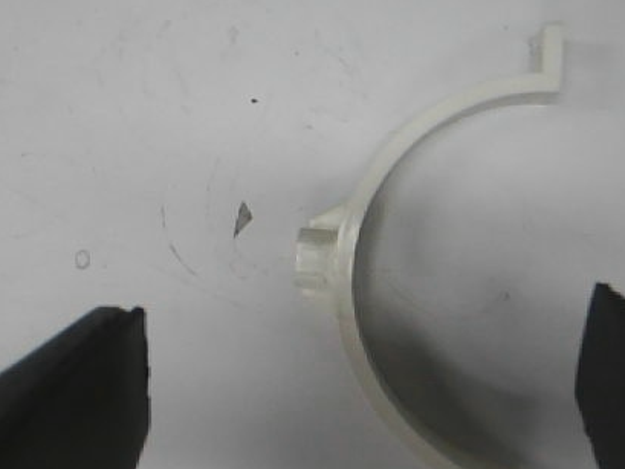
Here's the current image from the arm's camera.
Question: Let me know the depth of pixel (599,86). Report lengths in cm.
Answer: ~22.8 cm

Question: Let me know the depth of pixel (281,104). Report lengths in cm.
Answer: ~23.7 cm

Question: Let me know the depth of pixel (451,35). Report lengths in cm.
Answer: ~23.3 cm

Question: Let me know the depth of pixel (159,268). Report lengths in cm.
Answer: ~23.9 cm

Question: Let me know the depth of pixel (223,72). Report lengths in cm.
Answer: ~23.9 cm

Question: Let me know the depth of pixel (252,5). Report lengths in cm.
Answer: ~23.9 cm

